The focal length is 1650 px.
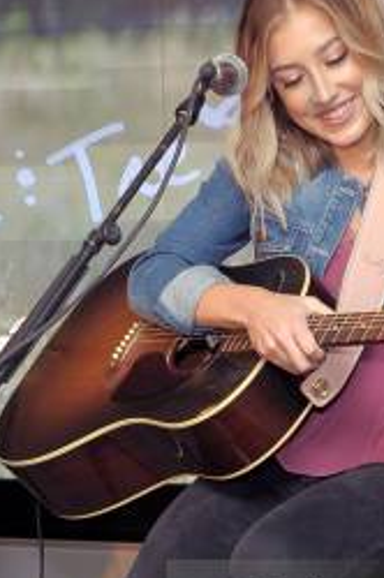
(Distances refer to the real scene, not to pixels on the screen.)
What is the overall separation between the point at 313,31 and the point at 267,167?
22 centimetres

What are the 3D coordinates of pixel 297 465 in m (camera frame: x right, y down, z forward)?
(0.16, 0.27, 2.47)

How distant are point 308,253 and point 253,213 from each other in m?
0.13

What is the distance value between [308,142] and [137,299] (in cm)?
38

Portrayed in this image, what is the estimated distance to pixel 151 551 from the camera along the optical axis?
238cm

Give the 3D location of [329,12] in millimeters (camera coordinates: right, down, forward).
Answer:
(211, -423, 2544)

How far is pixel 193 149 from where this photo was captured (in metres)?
4.76

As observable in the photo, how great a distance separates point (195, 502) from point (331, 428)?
0.77 feet

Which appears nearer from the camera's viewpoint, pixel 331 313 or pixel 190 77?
pixel 331 313

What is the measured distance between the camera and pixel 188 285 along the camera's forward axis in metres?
2.59

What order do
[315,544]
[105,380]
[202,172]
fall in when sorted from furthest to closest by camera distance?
[202,172], [105,380], [315,544]

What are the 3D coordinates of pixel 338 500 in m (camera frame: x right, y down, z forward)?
(0.21, 0.30, 2.30)

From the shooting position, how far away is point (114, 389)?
2649mm

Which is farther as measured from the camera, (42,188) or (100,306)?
(42,188)

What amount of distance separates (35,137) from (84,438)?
2.41m

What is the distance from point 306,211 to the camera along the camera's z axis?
2.57 m

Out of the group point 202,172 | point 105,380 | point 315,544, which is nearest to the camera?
point 315,544

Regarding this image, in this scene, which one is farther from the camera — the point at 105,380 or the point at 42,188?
the point at 42,188

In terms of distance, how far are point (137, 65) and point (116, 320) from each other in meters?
2.01

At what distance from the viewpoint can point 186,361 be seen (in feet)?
8.62

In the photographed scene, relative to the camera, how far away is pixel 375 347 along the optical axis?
8.13ft

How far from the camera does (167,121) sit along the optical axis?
4.76 meters

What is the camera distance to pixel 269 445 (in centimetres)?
235
